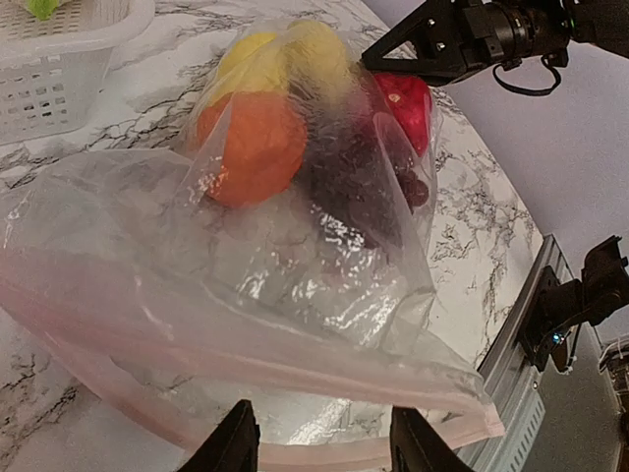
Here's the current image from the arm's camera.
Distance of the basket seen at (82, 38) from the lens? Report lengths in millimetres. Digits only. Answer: 103
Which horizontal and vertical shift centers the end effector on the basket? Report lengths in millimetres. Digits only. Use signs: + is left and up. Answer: 109, 128
